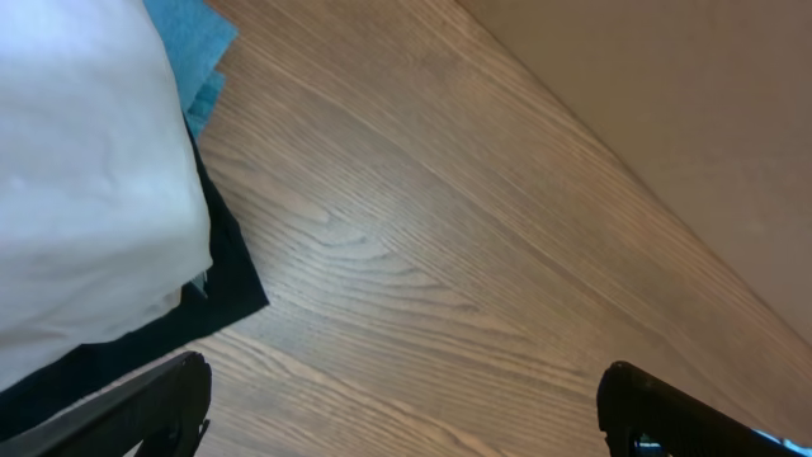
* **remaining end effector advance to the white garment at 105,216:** 10.6 cm.
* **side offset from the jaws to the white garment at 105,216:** 14.3 cm left.
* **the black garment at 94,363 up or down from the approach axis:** Down.
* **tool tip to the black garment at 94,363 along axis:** 12.7 cm.
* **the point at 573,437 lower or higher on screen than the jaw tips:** Lower.
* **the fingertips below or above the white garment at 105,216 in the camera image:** Below.
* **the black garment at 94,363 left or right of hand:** Left.
